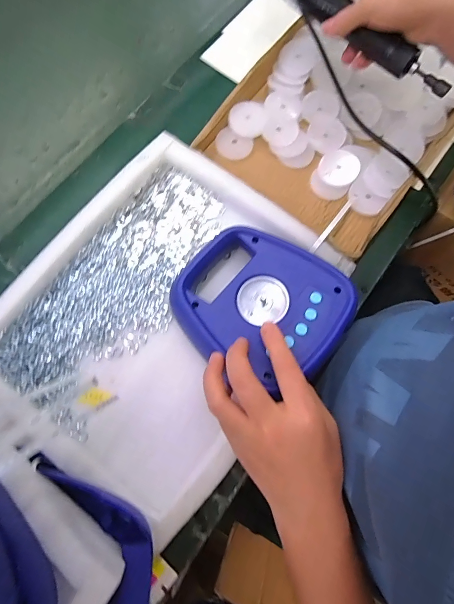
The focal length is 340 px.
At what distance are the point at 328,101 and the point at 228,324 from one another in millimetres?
357

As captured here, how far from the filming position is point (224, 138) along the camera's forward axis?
46.1cm

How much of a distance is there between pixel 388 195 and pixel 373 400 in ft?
0.89

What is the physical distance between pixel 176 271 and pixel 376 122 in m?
0.34

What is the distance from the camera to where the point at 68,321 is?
0.38 m

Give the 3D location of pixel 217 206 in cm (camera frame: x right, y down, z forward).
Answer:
(-1.3, -12.1, 42.4)

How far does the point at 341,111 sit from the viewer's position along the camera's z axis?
1.525 ft

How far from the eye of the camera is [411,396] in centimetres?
27.7

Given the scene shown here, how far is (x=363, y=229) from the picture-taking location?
43.9 centimetres

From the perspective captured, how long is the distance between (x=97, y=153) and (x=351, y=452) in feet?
1.52

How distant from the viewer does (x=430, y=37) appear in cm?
35.8

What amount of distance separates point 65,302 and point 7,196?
0.20 metres

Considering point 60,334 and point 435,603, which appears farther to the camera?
point 60,334

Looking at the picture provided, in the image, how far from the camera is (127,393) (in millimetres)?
368

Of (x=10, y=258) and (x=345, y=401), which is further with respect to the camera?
(x=10, y=258)

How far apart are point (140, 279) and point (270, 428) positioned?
219 mm

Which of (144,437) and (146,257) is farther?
(146,257)

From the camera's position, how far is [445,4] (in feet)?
1.09

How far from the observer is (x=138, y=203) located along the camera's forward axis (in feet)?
1.36

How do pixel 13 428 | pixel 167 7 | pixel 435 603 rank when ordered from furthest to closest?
pixel 167 7, pixel 13 428, pixel 435 603

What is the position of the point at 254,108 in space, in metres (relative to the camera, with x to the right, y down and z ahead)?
(0.035, -0.264, 0.458)

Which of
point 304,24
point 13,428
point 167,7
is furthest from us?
point 167,7

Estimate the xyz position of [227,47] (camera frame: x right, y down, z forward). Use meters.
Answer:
(-0.001, -0.395, 0.518)
